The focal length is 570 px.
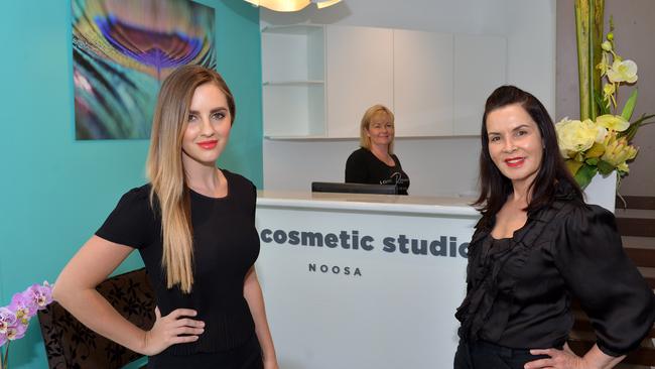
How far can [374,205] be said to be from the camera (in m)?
2.18

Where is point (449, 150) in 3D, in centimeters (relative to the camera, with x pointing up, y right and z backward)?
(28, 103, -480)

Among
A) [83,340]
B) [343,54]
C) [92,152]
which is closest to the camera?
[83,340]

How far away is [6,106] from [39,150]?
9.5 inches

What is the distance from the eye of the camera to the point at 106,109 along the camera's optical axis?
281cm

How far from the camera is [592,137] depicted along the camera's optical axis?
67.7 inches

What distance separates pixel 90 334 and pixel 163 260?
1.09 metres

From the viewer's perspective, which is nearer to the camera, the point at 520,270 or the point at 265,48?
the point at 520,270

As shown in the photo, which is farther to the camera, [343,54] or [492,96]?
[343,54]

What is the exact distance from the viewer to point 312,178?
14.9ft

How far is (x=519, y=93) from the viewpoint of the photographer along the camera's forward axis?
1.41 meters

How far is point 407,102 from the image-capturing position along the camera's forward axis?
437 centimetres

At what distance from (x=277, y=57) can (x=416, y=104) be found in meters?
1.12

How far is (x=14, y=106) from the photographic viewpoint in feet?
7.48

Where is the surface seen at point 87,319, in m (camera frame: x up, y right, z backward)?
(-0.31, -0.55, -1.30)

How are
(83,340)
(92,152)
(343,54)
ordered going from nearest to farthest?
(83,340) → (92,152) → (343,54)

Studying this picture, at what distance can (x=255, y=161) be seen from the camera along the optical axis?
428cm

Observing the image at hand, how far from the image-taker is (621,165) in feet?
6.22

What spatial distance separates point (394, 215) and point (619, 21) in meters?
2.51

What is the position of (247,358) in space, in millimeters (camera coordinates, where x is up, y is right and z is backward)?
(-435, -201, -1426)

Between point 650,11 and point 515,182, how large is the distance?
285 centimetres

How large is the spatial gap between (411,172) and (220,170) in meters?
3.38
